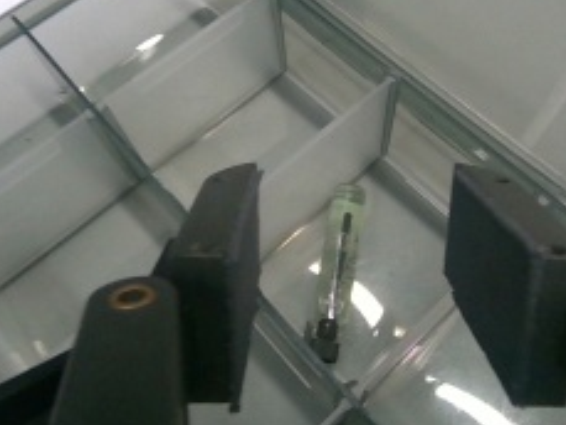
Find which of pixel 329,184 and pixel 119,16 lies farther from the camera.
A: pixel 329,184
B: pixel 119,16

B

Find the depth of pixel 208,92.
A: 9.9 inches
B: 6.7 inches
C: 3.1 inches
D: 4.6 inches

B

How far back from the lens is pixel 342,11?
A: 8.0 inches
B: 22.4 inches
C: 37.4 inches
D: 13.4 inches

A

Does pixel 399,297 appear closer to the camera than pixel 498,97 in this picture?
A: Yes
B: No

A

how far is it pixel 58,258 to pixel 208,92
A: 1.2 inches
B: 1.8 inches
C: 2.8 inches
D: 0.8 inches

C

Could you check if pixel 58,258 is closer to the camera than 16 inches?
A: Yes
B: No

A

